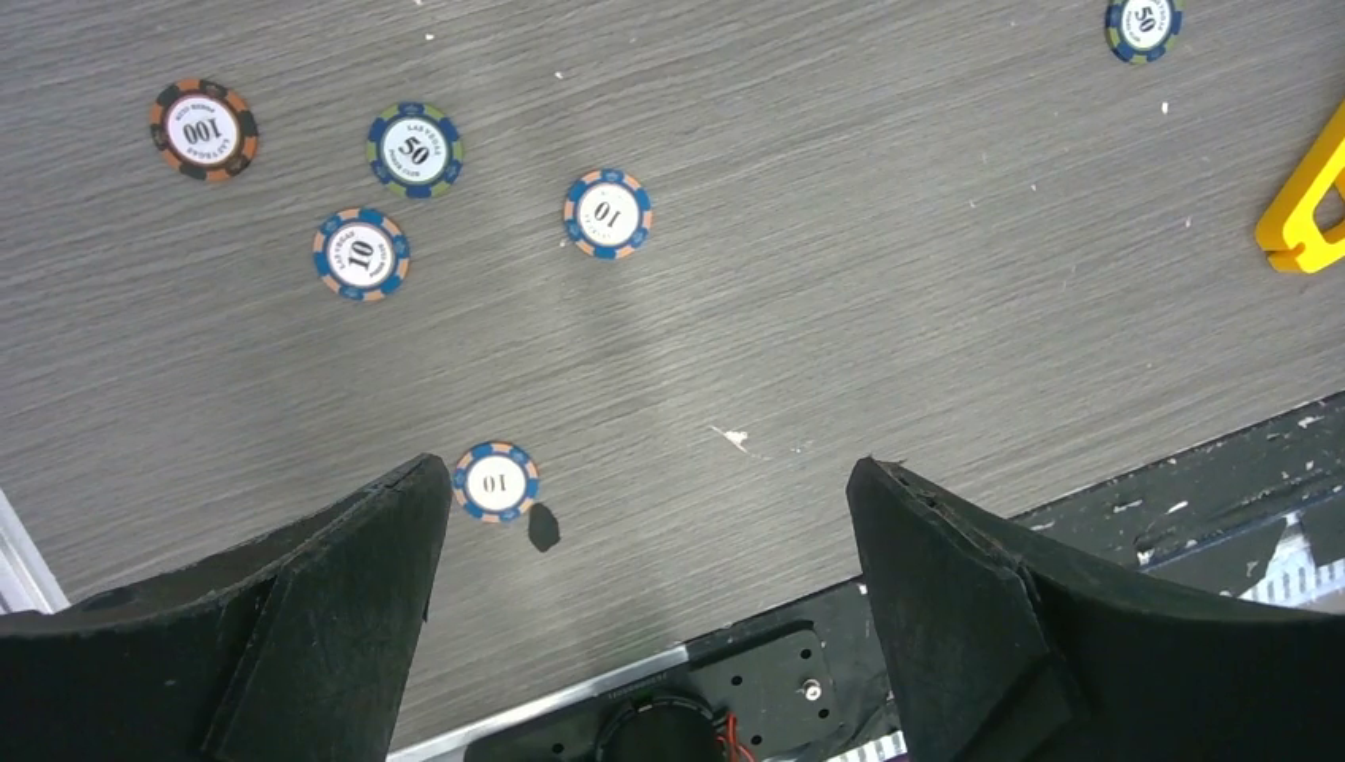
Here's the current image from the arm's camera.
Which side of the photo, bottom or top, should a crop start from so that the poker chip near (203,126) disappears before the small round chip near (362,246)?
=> Top
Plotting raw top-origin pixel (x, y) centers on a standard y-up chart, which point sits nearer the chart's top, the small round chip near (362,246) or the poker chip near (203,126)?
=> The small round chip
